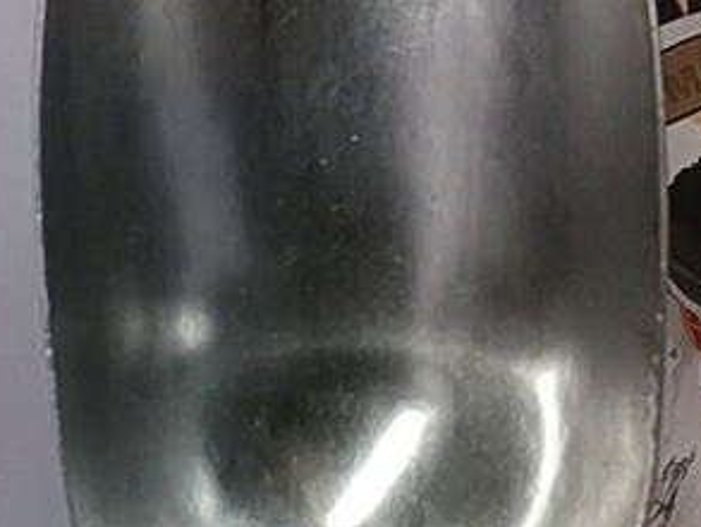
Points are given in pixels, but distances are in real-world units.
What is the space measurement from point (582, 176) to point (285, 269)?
0.113 ft

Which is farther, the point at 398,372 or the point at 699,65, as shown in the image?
the point at 699,65

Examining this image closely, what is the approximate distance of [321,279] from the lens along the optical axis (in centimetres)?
9.2

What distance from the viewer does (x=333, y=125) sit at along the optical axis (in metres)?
0.089

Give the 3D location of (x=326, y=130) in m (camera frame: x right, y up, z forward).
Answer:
(-0.003, 0.015, 0.089)

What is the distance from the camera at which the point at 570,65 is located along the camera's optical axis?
0.083m

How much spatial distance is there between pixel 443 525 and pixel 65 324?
4.7 cm

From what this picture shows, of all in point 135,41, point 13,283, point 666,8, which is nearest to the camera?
point 135,41

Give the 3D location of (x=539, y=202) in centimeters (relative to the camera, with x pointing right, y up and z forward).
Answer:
(2.0, 0.7, 8.6)

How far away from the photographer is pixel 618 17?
8.0 cm

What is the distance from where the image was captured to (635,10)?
7.9 cm

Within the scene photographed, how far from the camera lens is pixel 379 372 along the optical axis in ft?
0.301

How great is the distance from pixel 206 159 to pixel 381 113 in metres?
0.020

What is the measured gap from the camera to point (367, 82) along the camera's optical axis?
0.088 metres

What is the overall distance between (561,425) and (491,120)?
0.035 metres

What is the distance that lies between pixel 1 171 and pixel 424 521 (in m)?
0.502

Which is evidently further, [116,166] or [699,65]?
[699,65]

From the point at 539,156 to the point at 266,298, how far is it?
3.4 centimetres

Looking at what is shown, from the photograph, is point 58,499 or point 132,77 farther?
point 58,499

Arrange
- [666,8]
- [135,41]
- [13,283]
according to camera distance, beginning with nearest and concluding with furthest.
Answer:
[135,41]
[666,8]
[13,283]

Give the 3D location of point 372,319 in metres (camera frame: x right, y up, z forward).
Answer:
(0.002, -0.006, 0.092)

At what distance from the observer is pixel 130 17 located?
0.266 feet

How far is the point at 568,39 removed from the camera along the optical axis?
3.23 inches
